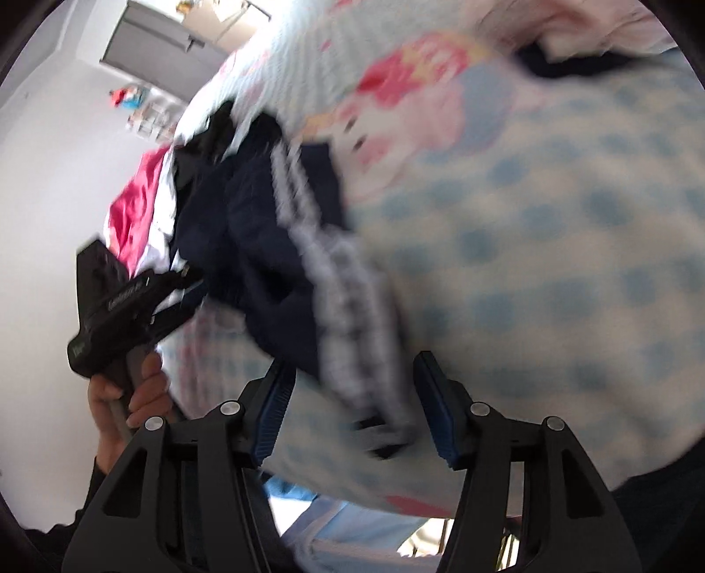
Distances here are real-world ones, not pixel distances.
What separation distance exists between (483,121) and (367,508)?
22.5 centimetres

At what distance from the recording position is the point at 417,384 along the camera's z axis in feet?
0.329

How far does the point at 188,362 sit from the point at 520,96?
1.180 feet

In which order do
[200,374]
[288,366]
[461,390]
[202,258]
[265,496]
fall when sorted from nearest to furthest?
[461,390] → [288,366] → [202,258] → [200,374] → [265,496]

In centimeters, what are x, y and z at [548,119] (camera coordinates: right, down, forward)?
(9.0, -7.7, 8.0)

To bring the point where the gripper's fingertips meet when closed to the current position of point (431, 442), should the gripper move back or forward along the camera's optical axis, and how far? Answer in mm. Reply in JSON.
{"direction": "back", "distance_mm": 31}

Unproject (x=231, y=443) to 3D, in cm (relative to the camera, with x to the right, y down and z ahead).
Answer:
(-3.4, 4.4, 6.2)

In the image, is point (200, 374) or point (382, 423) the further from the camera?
point (200, 374)

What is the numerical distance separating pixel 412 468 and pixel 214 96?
3.920 ft

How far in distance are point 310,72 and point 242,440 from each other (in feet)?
1.390

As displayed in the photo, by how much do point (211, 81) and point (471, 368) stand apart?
1.341 m

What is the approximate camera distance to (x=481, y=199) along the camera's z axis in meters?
0.099

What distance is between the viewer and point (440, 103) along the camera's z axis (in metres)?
0.134

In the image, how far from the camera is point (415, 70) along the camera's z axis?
16.4 cm

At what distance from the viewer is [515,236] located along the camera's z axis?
8.6 cm

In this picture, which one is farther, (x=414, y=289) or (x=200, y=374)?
(x=200, y=374)

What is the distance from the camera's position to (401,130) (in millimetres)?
149

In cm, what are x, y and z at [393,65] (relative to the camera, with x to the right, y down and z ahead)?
(3.9, -20.6, 18.6)

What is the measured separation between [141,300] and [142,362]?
60mm

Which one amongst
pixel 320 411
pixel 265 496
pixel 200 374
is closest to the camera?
pixel 320 411

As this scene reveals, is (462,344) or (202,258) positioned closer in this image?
(462,344)

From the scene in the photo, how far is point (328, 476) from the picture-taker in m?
0.135

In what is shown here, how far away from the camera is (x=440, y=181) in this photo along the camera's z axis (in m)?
0.116

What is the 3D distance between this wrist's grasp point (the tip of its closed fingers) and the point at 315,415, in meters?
0.043

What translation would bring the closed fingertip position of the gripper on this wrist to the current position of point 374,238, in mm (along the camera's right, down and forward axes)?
(11, -61, 5)

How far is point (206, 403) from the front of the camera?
0.218 m

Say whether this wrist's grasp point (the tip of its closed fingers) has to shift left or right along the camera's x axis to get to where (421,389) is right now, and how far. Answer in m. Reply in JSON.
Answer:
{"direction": "right", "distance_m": 0.026}
